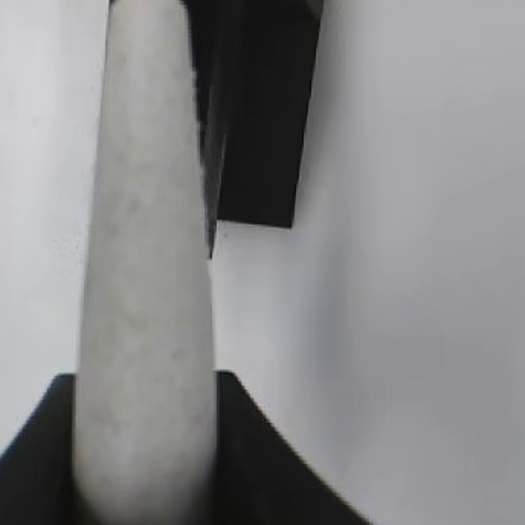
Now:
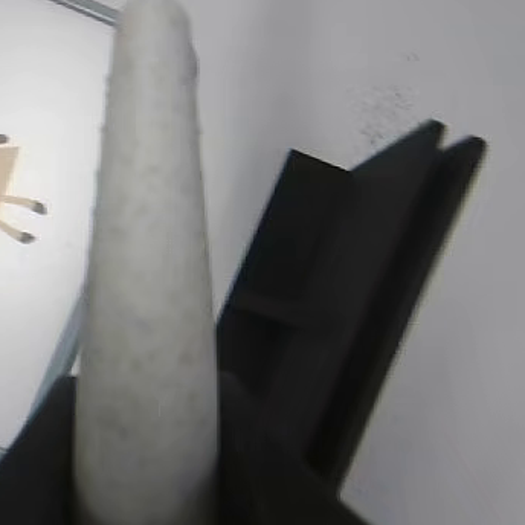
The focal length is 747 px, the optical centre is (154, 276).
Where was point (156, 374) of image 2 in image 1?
moved
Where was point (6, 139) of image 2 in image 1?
out of view
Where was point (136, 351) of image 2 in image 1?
moved
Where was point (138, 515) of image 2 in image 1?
moved
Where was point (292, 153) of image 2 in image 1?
out of view
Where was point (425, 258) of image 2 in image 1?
out of view
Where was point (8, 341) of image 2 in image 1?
out of view
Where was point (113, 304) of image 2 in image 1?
moved
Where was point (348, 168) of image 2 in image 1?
out of view
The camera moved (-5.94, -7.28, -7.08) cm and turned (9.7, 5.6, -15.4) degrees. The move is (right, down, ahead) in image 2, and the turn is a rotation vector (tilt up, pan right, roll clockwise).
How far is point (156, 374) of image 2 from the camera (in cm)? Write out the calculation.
Match in image 1: it moved, so can't triangulate
Depth by eye ≈ 8.9 cm
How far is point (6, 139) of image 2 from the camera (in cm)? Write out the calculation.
Match in image 1: out of view, so can't triangulate
Depth by eye ≈ 36.0 cm
